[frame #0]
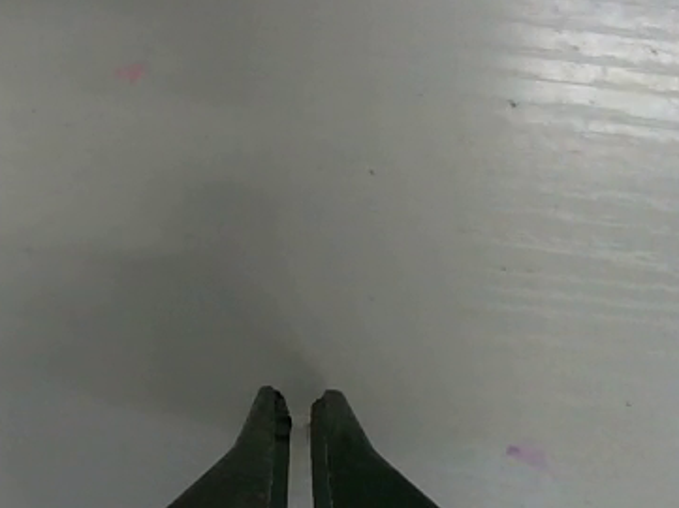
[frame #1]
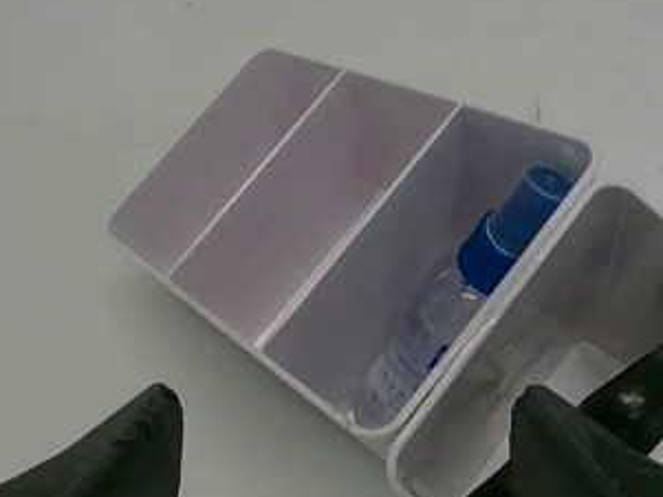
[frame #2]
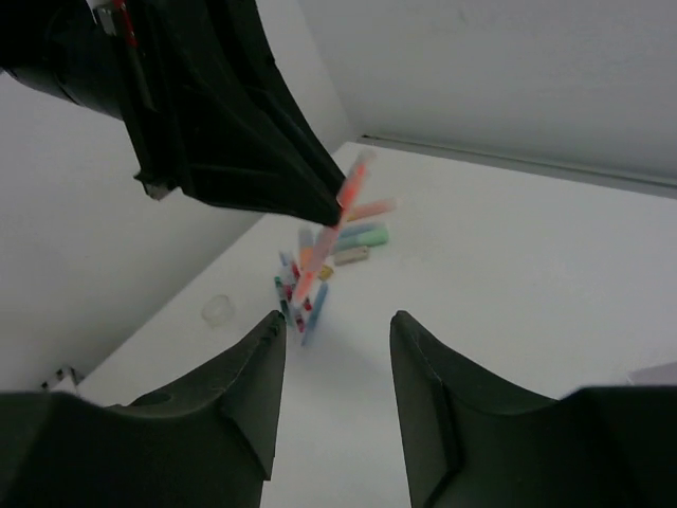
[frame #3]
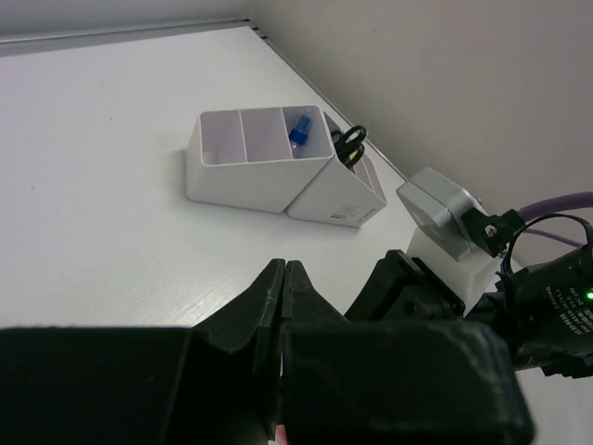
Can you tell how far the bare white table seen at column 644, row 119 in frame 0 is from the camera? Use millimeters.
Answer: Estimated at 135 millimetres.
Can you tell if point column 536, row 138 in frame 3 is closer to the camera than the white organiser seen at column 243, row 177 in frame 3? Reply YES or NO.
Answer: NO
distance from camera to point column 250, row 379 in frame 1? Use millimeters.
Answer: Approximately 354 millimetres.
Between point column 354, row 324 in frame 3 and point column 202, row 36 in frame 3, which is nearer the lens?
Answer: That would be point column 354, row 324 in frame 3.
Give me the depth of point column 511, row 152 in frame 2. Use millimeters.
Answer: 714 millimetres from the camera.
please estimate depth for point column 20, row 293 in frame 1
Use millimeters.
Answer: That's 390 millimetres.
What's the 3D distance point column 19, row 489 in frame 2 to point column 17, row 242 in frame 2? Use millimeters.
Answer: About 800 millimetres apart.
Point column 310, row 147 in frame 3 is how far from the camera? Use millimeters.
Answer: Somewhere near 480 millimetres.
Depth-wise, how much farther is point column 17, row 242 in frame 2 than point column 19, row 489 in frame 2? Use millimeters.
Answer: Roughly 626 millimetres farther from the camera.
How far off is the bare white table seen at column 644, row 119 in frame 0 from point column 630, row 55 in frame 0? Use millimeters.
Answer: I get 11 millimetres.
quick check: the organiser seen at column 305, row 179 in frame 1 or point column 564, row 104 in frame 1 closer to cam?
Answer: Closer: the organiser seen at column 305, row 179 in frame 1
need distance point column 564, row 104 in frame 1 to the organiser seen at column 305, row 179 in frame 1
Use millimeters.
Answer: They're about 135 millimetres apart.
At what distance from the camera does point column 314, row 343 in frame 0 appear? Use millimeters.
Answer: 151 millimetres.
